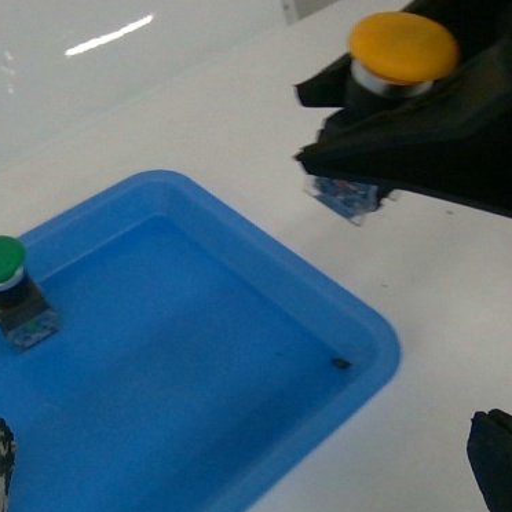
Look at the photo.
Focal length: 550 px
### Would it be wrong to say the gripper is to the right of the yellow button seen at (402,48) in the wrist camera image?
yes

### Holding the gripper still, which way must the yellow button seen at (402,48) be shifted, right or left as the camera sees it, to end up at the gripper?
left

